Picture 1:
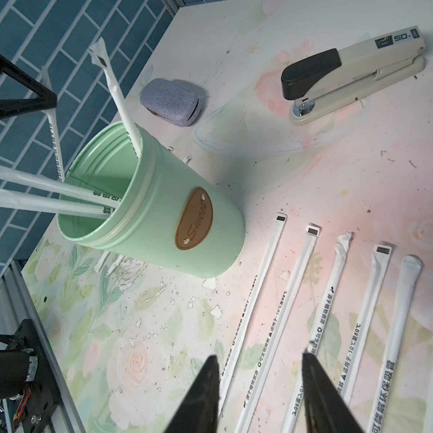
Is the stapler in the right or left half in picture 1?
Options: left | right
right
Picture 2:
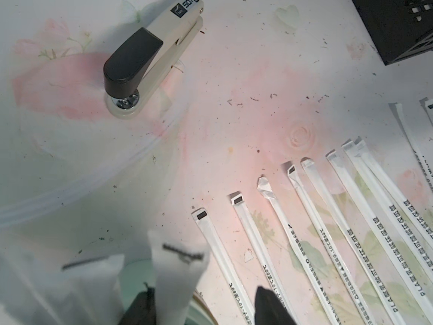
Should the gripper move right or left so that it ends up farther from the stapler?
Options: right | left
right
